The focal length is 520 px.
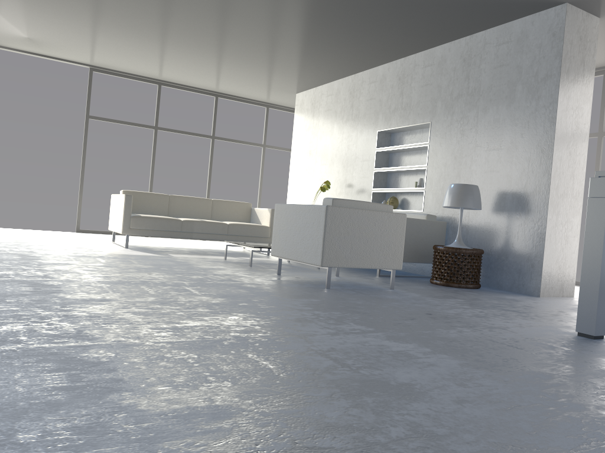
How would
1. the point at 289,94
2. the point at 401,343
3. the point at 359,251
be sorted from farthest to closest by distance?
the point at 289,94, the point at 359,251, the point at 401,343

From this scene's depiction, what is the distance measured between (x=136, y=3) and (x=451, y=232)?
3935 mm

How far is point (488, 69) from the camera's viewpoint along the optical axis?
200 inches

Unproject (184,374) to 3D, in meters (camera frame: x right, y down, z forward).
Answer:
(-0.34, 0.42, 1.49)

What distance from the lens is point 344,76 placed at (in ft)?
23.7

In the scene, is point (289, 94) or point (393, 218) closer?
point (393, 218)

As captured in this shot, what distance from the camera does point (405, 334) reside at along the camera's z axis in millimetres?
2335

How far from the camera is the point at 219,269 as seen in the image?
14.5 feet

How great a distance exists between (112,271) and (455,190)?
9.72 ft

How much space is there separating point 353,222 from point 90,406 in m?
2.77

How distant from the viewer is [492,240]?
193 inches

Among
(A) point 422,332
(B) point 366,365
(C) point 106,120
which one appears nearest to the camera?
(B) point 366,365

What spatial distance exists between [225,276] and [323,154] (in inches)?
158

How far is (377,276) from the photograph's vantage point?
4.99 m

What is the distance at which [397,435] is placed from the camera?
1.19 meters

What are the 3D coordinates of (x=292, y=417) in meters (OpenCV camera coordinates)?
(-0.02, 0.45, 1.24)

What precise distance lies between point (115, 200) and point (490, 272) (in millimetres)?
4197

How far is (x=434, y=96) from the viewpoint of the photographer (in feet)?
18.7

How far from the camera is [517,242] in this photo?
466 centimetres

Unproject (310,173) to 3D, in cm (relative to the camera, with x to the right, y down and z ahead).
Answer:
(12, -79, 785)

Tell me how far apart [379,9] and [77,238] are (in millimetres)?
4587

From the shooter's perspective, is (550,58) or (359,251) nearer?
(359,251)

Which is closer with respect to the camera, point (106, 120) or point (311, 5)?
point (311, 5)
